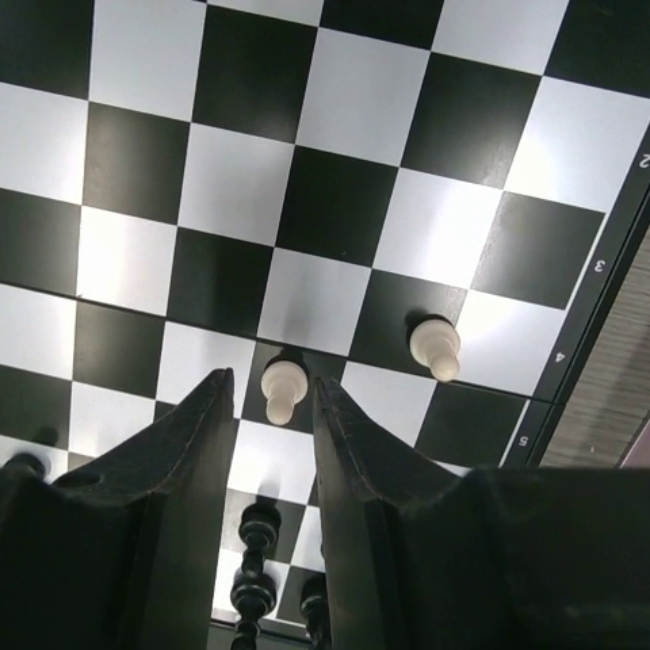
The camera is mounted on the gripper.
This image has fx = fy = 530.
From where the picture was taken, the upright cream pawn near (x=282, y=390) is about 17 cm away.
